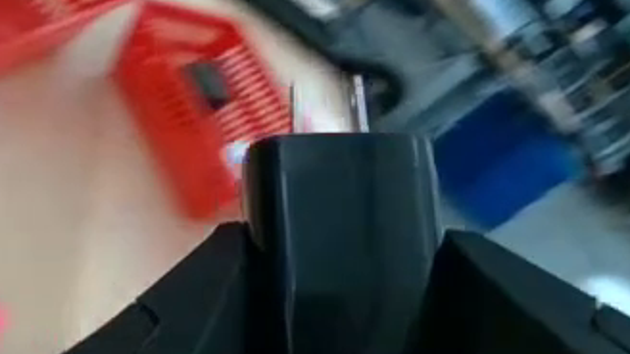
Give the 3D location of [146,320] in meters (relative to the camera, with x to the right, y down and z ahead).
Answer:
(-0.019, 0.016, 0.070)

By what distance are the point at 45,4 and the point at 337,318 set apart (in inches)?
14.62

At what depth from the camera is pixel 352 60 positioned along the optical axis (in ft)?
2.44

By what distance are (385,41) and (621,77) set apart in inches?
85.33

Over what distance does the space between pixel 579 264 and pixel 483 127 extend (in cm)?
151.1

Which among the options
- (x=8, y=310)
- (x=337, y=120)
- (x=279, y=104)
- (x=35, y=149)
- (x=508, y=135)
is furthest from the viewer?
(x=508, y=135)

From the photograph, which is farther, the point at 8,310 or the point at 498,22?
the point at 498,22

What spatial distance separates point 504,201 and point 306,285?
3.43m

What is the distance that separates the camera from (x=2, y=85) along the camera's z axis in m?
0.34

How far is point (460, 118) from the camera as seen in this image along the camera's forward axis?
11.250 feet

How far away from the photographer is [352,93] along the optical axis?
0.74m

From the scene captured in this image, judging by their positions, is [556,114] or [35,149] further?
[556,114]

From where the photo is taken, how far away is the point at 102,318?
300 mm

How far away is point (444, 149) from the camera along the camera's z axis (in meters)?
3.48

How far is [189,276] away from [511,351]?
0.04m

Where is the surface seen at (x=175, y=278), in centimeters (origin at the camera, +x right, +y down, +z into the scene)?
(-1.9, 1.3, 8.3)

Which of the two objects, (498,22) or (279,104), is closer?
(279,104)

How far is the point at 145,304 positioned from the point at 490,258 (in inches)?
1.90

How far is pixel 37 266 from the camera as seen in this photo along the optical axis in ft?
0.95

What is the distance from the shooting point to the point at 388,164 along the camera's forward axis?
98 millimetres

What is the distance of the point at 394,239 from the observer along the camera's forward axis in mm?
95

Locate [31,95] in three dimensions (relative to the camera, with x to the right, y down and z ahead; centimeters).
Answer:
(-16.3, -4.7, 34.7)

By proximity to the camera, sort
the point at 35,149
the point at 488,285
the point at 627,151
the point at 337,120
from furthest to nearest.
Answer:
the point at 627,151
the point at 337,120
the point at 35,149
the point at 488,285
